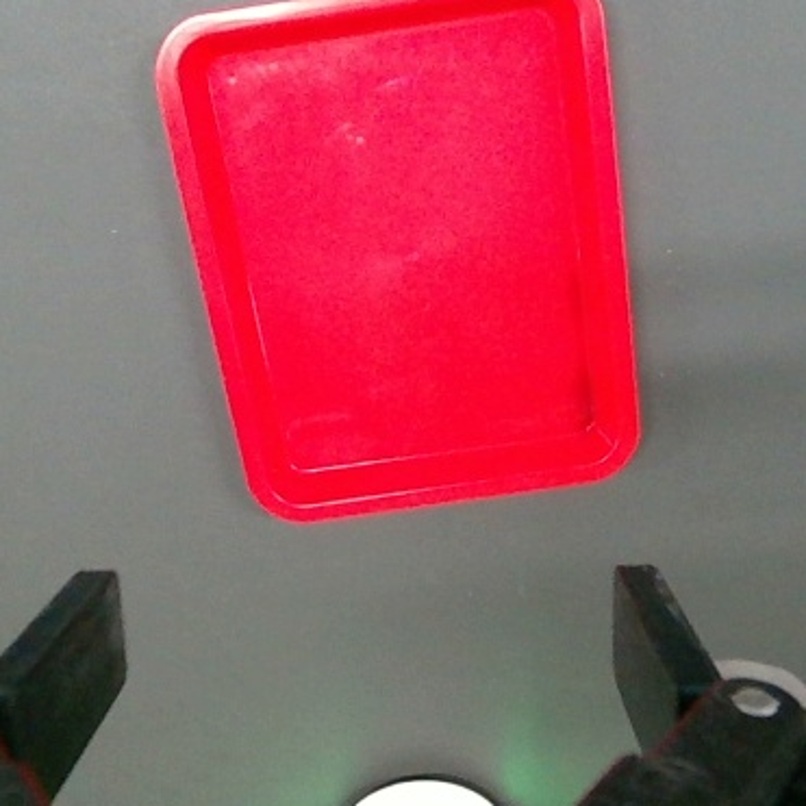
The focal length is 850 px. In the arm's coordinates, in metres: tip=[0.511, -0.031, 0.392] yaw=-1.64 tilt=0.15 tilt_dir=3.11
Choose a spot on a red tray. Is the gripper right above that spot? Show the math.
Red tray: pixel (407, 240)
Going straight down, the gripper lands at: (403, 253)
Offset right in the image ≈ 0.002 m
Offset up in the image ≈ 0.009 m
Image right, in the arm's axes = (cos(yaw), sin(yaw)) = (cos(-1.64), sin(-1.64)) = (-0.069, -0.998)
Image up, in the arm's axes = (-sin(yaw), cos(yaw)) = (0.998, -0.069)
Move = offset right × image right + offset up × image up = 0.002 × (-0.069, -0.998) + 0.009 × (0.998, -0.069) = (0.009, -0.003) m
New position = tip + move = (0.511, -0.031) + (0.009, -0.003) = (0.520, -0.034) m
Length of the move = √(0.009² + (-0.003)²) = 0.009 m
Lined up (within 0.02 m)? 0.009 < 0.02, so yes
